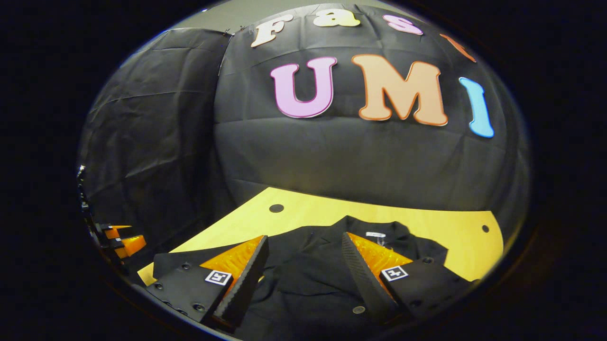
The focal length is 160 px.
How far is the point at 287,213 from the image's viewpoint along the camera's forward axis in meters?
0.540

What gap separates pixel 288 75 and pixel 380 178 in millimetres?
621

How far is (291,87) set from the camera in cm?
53.5

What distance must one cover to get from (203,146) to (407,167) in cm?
102.3

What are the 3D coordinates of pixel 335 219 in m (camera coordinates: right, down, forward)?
(0.114, 0.124, 0.492)

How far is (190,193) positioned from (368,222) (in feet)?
2.924

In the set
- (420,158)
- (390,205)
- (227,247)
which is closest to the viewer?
(227,247)

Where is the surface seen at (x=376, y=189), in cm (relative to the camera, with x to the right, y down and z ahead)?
(30.1, 1.6, 56.7)

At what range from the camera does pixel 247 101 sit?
2.108ft

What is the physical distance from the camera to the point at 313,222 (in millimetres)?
482

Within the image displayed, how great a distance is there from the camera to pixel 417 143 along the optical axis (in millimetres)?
428

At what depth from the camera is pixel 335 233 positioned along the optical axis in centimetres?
39.8

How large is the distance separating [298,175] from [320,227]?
328 millimetres

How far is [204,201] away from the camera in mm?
828

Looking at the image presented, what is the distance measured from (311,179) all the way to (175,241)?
0.874m

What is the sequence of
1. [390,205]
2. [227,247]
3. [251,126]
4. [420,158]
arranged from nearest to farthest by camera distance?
[227,247]
[420,158]
[390,205]
[251,126]

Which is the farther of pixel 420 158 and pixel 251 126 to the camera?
pixel 251 126

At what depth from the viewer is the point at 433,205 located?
1.529 ft

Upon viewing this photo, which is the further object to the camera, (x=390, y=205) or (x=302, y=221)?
(x=390, y=205)

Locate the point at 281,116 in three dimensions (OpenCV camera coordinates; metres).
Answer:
(-0.080, -0.338, 0.610)

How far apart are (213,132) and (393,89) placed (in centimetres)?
96.2

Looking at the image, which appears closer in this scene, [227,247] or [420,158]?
[227,247]

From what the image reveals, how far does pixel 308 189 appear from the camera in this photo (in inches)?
27.70
